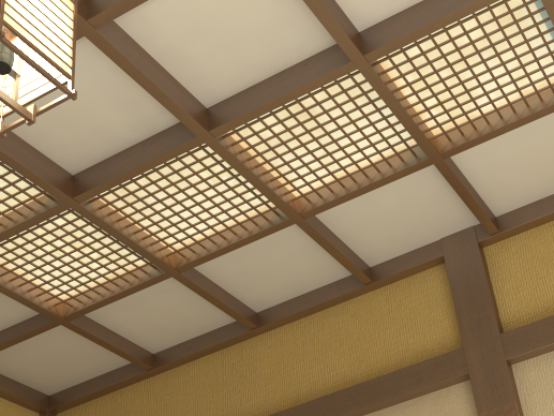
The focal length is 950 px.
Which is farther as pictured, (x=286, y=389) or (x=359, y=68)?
(x=286, y=389)

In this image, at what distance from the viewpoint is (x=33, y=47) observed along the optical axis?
2.10 metres

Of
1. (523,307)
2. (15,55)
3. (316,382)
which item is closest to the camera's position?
(15,55)

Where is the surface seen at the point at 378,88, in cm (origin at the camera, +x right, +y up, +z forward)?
(41, 47, 379)

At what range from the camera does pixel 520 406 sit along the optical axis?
4221 mm

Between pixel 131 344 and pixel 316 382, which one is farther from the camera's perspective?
pixel 131 344

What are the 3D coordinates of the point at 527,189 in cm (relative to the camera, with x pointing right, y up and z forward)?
(122, 9, 457)

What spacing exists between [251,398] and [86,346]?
1.02 m

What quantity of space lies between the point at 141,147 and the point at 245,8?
85 centimetres

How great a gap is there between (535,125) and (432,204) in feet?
2.18

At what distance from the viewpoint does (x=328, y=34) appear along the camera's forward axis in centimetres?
372

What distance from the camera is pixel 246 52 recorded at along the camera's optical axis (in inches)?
148

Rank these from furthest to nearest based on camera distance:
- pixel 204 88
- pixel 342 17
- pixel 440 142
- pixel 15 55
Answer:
pixel 440 142 > pixel 204 88 > pixel 342 17 > pixel 15 55

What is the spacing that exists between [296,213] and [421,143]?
0.70 metres

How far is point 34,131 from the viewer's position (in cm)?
404

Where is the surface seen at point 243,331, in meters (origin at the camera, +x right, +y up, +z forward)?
(-0.18, -0.69, 5.27)

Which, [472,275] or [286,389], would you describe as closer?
[472,275]

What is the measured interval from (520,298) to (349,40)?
1.68m

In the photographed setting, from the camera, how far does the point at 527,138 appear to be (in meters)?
4.26

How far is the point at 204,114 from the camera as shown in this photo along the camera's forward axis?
3.96 meters

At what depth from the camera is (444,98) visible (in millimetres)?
4002

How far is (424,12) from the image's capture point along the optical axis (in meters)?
3.58

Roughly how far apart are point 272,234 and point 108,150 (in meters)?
0.95
